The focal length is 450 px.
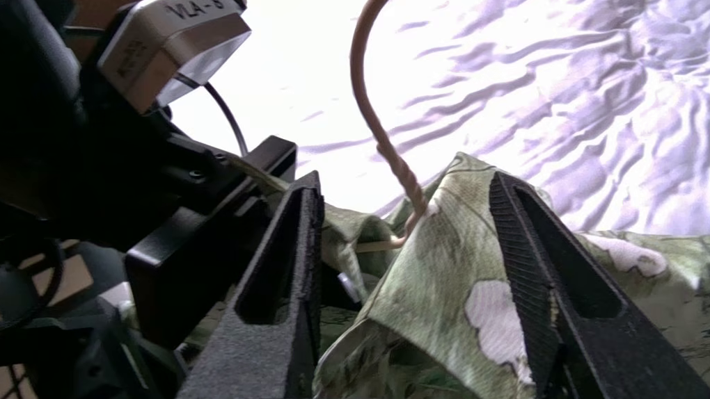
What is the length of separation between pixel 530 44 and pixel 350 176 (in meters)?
0.344

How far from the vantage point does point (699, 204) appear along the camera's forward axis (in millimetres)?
544

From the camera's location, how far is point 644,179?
1.870ft

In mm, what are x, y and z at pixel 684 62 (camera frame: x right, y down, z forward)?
(482, -200, 630)

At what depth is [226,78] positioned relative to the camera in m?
0.728

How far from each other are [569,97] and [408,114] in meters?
0.231

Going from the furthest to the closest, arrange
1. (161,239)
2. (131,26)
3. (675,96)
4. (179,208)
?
(675,96) → (179,208) → (161,239) → (131,26)

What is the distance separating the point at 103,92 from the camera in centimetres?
17.6

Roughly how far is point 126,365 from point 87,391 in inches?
1.15

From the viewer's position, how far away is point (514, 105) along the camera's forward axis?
2.100 feet

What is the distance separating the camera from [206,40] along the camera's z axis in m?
0.159

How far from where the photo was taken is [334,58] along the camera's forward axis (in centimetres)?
71.2

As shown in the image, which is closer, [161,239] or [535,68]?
[161,239]

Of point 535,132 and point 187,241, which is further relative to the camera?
point 535,132

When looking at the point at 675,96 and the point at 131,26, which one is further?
the point at 675,96

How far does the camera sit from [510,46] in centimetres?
67.9

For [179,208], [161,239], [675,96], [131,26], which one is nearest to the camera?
[131,26]

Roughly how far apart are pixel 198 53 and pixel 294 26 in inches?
25.16

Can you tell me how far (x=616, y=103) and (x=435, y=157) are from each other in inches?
10.57

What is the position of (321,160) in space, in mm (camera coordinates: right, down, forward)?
(-47, -55, 647)

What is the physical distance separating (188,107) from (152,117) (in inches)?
22.26

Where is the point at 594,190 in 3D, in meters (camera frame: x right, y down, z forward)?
(0.316, -0.012, 0.577)

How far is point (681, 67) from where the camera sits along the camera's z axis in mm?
628
